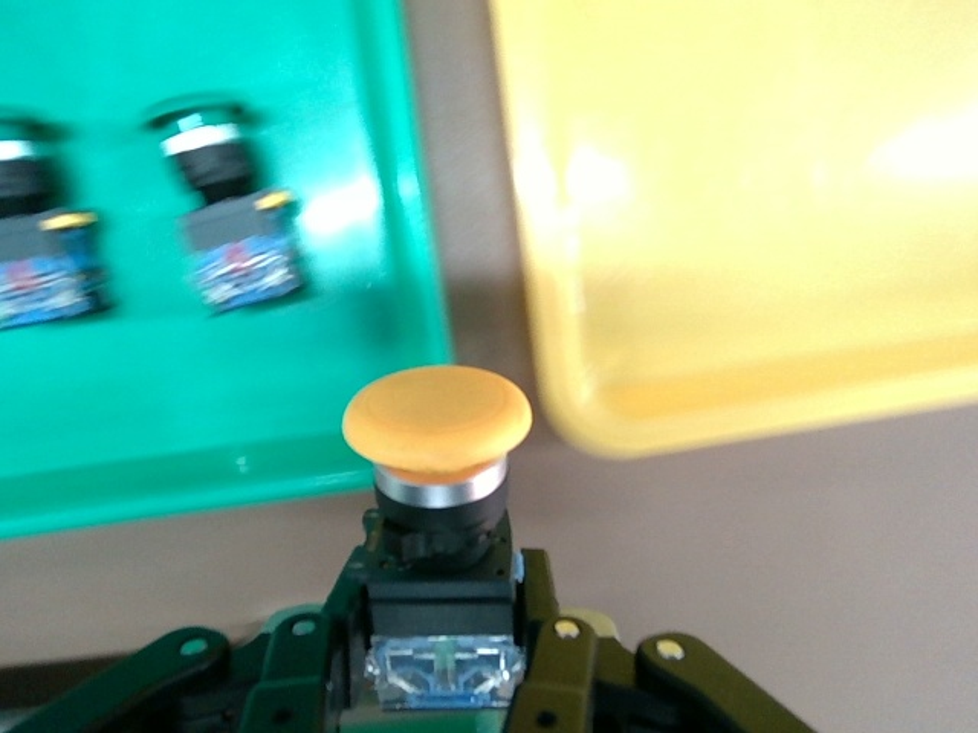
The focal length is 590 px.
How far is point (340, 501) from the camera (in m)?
0.275
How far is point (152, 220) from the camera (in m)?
0.247
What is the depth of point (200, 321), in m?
0.256
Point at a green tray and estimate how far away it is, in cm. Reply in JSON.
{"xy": [155, 405], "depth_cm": 26.1}
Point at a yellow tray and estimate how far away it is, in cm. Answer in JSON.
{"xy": [744, 174], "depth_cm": 26.0}
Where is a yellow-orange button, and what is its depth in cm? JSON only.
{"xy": [433, 423], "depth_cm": 12.5}
